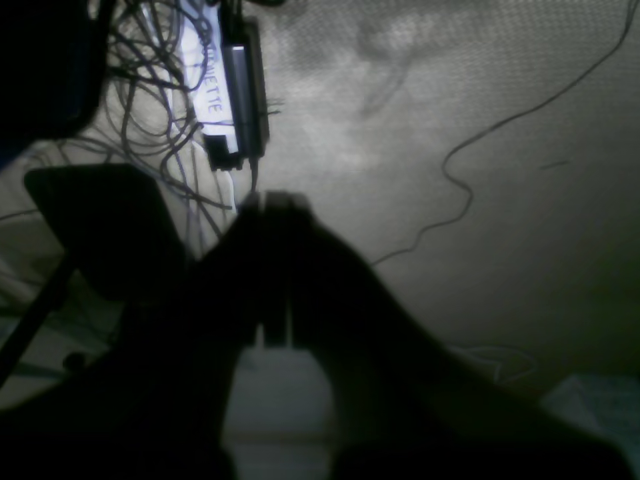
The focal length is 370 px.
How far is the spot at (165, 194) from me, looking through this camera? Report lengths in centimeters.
78.3 centimeters
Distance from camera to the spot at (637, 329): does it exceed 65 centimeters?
Yes
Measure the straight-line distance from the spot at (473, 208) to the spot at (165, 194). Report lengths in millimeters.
687 millimeters
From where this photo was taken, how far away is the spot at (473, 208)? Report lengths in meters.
0.854 meters
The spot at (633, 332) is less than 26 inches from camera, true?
No
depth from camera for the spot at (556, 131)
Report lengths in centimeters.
73.5 centimeters
